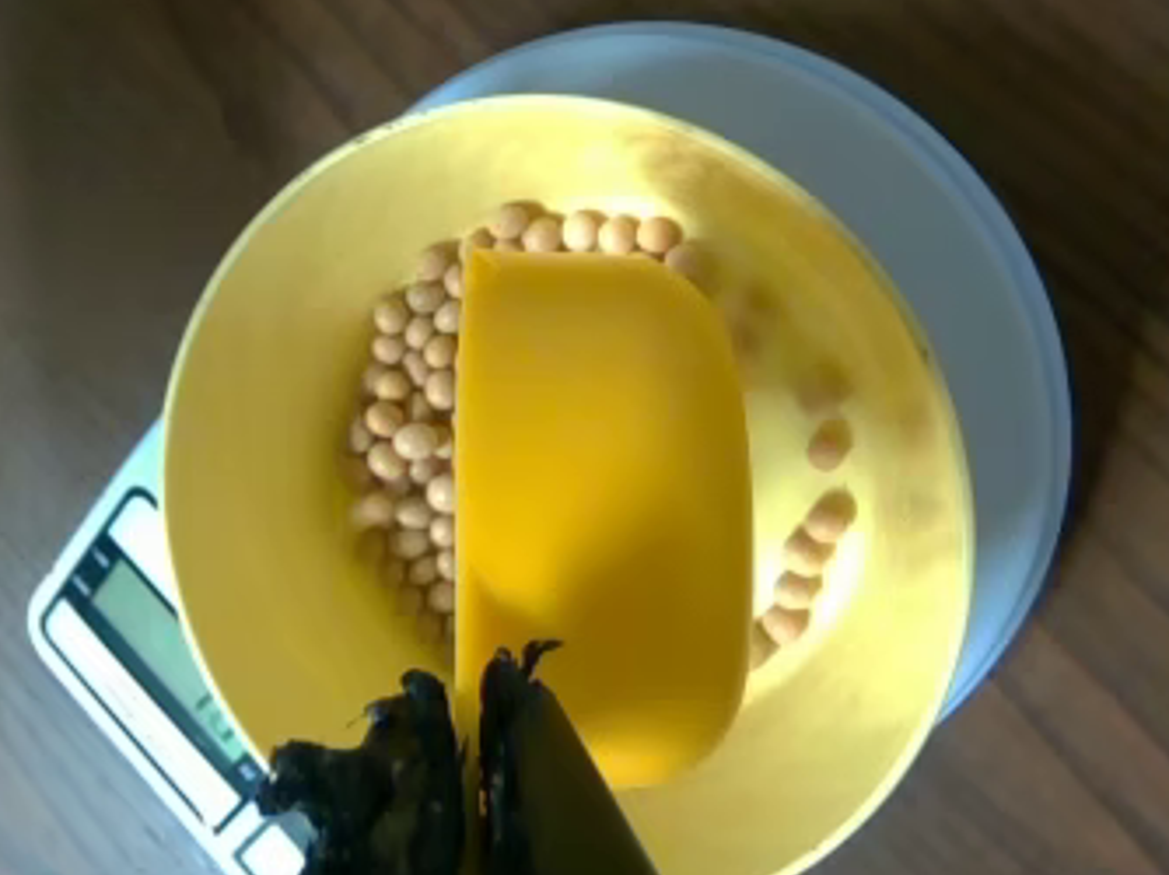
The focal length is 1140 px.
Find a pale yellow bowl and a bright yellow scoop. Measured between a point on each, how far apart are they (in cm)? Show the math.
Pale yellow bowl: at (309, 645), depth ≈ 19.5 cm
Bright yellow scoop: at (603, 418), depth ≈ 12.1 cm
Difference in the image plane ≈ 5.8 cm
Depth difference = 19.5 − 12.1 = 7.4 cm
Straight-line distance = √(difference in the image plane² + depth difference²) = √(5.8² + 7.4²) = 9.4 cm
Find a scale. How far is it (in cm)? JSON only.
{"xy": [719, 78], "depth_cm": 19.0}
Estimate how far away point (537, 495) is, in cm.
11.8
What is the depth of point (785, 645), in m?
0.188
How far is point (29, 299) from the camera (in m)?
0.291
